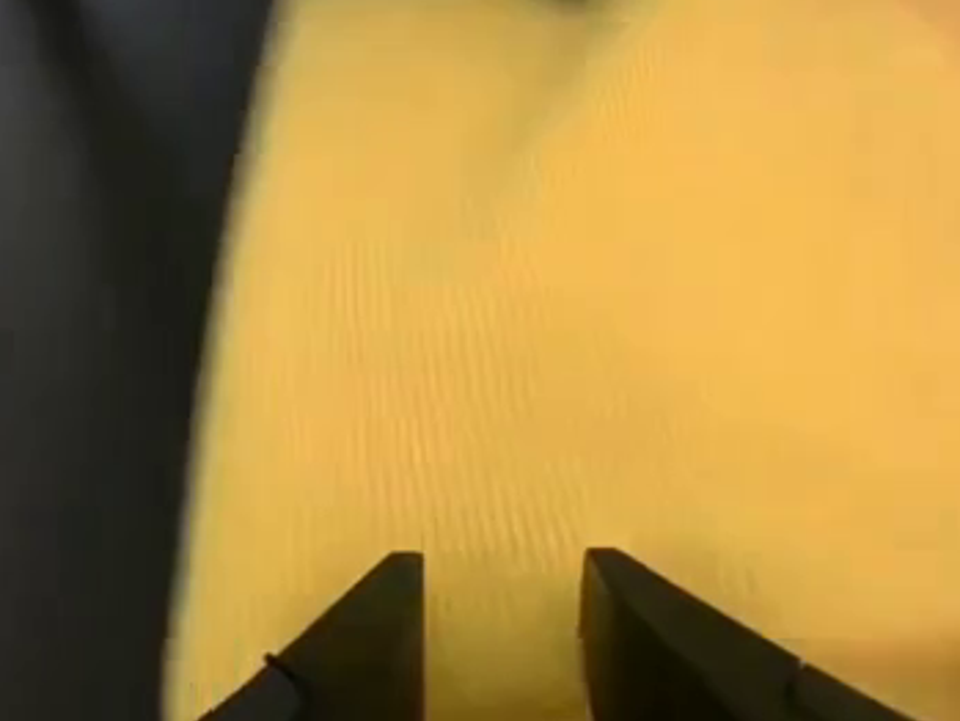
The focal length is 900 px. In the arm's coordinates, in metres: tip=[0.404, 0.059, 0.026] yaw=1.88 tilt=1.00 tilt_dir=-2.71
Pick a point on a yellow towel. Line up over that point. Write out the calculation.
Yellow towel: at (735, 287)
Spot straight below the gripper: (518, 662)
Gap right in the image ≈ 0.043 m
Gap up in the image ≈ 0.067 m
Image right, in the arm's axes = (cos(yaw), sin(yaw)) = (cos(1.88), sin(1.88)) = (-0.304, 0.953)
Image up, in the arm's axes = (-sin(yaw), cos(yaw)) = (-0.953, -0.304)
Move = gap right · image right + gap up · image up = 0.043 · (-0.304, 0.953) + 0.067 · (-0.953, -0.304) = (-0.077, 0.021) m
Goal = tip + move = (0.404, 0.059) + (-0.077, 0.021) = (0.327, 0.080) m
Distance to move = √((-0.077)² + 0.021²) = 0.080 m
Already lined up (within 0.02 m)? 0.080 ≥ 0.02, so no
